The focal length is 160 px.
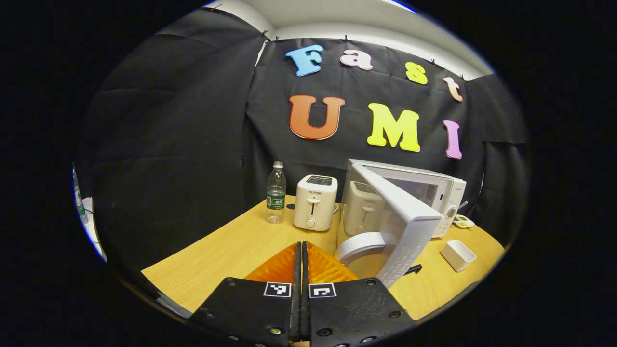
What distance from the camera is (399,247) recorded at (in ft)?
0.294

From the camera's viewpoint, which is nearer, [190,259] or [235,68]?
[190,259]

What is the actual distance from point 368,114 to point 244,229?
0.840m

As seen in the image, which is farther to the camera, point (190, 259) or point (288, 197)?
point (288, 197)

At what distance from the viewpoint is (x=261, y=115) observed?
0.787 meters

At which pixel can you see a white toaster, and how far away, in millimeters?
[315, 202], 417 millimeters

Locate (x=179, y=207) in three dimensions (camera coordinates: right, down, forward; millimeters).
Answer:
(-572, 164, 502)

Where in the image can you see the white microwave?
(429,189)

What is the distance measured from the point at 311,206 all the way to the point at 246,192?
0.565 m

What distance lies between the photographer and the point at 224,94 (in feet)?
1.962

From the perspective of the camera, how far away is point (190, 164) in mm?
540

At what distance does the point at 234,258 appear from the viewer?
0.268 meters

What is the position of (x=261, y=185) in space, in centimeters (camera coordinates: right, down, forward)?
(-25.7, 6.6, 86.2)

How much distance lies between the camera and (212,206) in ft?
2.202

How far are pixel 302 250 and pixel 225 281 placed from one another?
0.077 meters

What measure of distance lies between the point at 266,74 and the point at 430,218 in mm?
1052

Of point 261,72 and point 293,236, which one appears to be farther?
point 261,72

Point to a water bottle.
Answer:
[275,193]

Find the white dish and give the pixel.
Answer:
(458, 254)

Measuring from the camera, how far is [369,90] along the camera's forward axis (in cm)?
72.3

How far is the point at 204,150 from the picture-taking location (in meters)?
0.592
